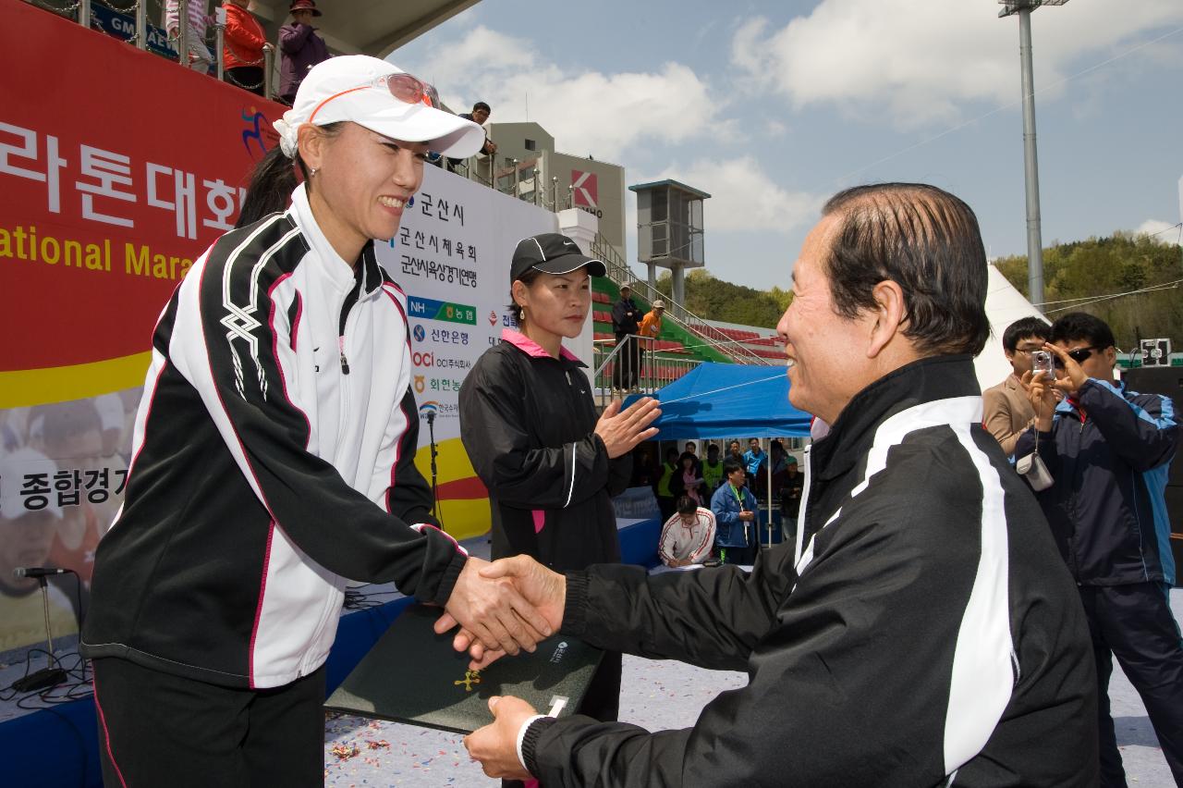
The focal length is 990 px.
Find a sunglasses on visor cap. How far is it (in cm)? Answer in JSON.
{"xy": [396, 89], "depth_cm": 134.9}
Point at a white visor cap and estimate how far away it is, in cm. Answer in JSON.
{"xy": [377, 106], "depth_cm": 131.4}
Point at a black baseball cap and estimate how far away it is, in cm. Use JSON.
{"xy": [552, 257], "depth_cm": 194.3}
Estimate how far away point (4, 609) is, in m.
2.771
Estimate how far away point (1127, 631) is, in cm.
216.6
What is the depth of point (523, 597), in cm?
129.3
